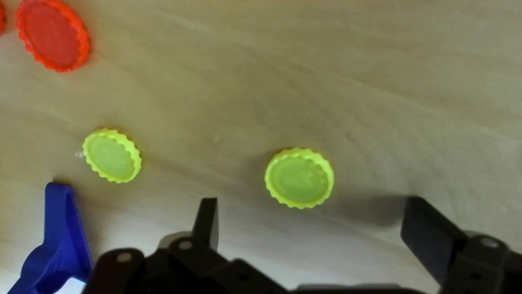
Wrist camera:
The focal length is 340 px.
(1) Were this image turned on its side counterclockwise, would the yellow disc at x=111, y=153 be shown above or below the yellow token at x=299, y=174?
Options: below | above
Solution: below
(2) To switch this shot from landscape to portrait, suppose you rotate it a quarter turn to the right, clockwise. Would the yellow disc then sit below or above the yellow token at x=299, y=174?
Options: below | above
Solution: above
